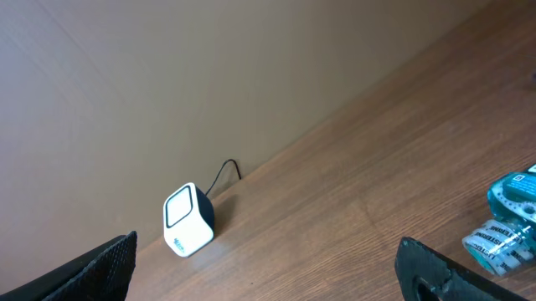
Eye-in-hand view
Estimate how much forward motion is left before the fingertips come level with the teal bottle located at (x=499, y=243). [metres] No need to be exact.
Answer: approx. 0.07 m
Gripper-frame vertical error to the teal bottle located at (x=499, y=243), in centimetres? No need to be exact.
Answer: down: 6 cm
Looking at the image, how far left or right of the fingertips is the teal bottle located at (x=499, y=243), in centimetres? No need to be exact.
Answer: right: 16 cm
